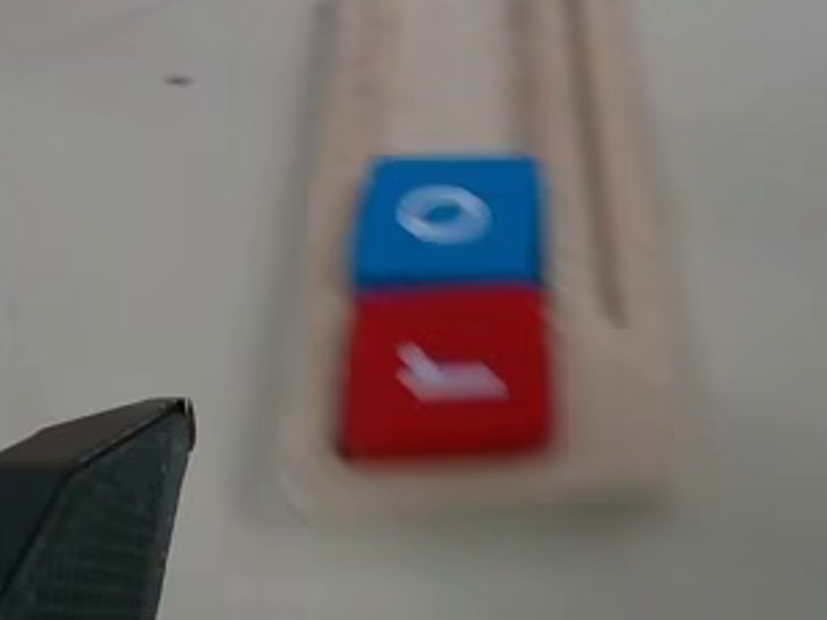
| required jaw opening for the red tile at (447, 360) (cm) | 3.0 |
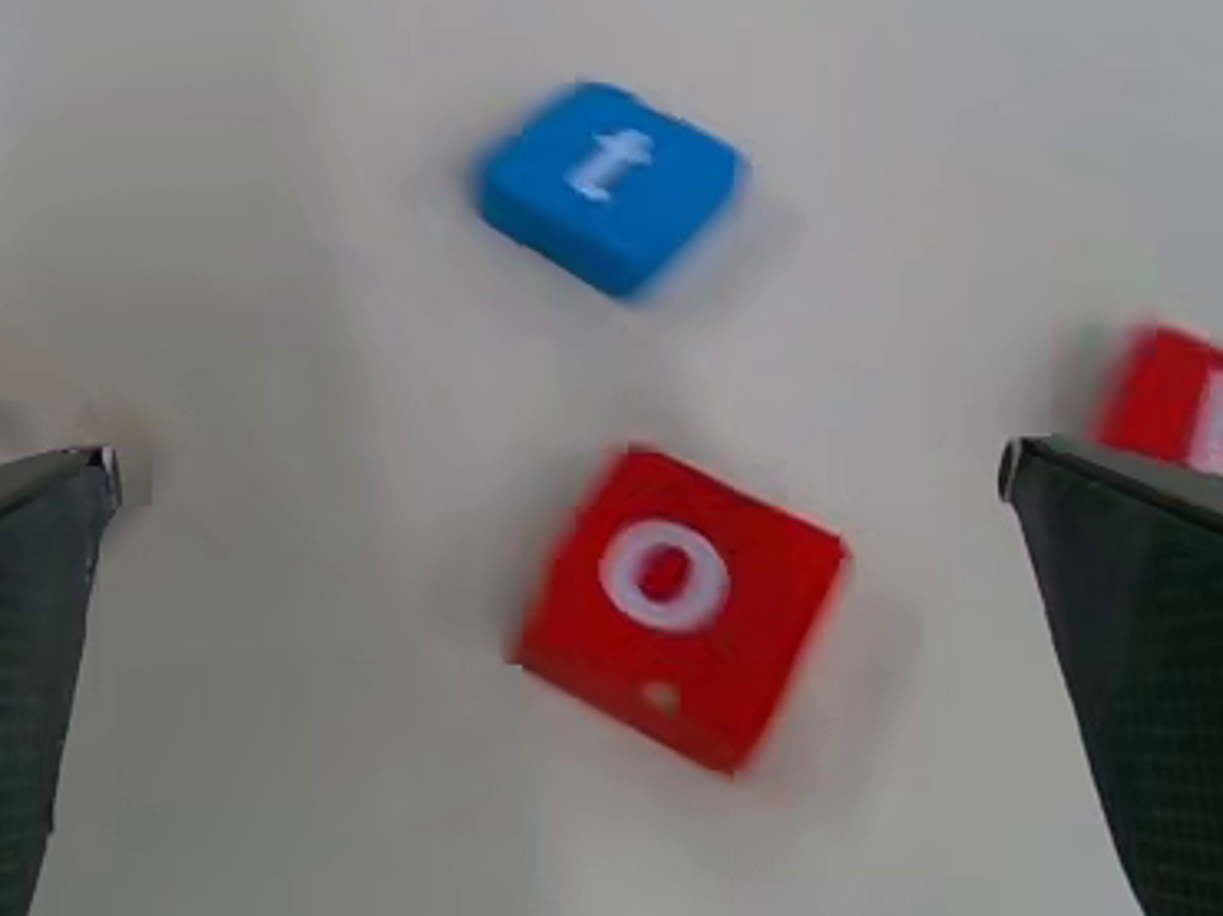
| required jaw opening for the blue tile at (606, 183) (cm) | 3.2 |
